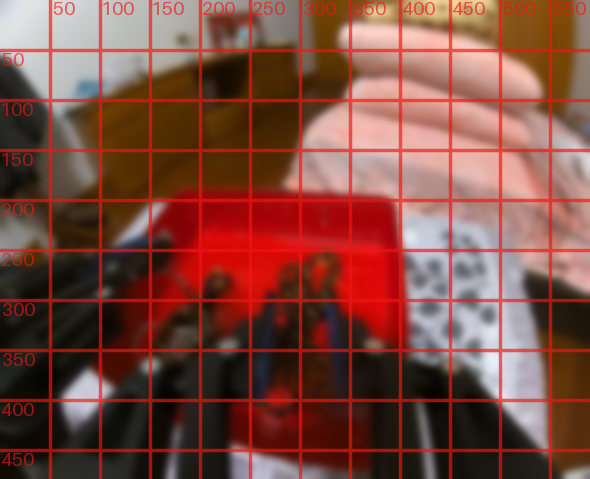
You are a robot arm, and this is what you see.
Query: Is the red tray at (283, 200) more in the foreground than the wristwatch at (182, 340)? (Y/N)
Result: N
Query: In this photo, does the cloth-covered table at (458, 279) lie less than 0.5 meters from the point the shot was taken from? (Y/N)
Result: Y
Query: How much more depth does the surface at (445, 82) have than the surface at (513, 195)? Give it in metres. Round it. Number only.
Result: 0.09
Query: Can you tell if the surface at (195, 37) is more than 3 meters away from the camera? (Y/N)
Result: N
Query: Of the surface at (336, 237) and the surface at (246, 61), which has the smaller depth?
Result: surface at (336, 237)
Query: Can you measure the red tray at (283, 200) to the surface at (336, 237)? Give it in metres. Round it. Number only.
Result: 0.07
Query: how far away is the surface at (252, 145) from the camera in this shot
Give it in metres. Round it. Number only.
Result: 1.63
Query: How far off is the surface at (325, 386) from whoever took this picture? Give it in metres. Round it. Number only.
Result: 0.10
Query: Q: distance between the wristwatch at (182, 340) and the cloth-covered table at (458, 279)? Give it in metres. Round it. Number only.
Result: 0.28
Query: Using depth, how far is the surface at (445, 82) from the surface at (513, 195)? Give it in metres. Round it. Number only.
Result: 0.37
